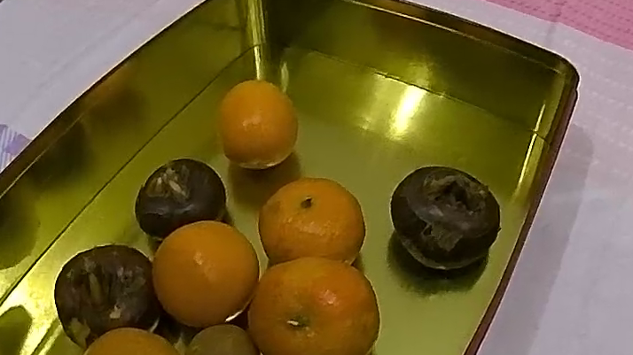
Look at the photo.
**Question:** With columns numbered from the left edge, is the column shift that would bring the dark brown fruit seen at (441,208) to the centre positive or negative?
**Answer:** negative

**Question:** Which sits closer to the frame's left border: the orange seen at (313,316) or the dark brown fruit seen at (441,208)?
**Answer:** the orange

